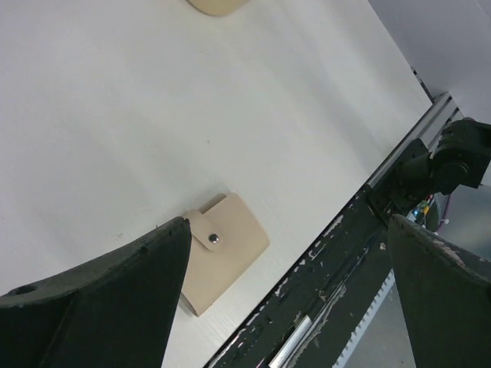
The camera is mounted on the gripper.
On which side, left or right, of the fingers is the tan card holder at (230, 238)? left
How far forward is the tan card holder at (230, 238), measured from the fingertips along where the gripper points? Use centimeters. about 9.2 centimetres
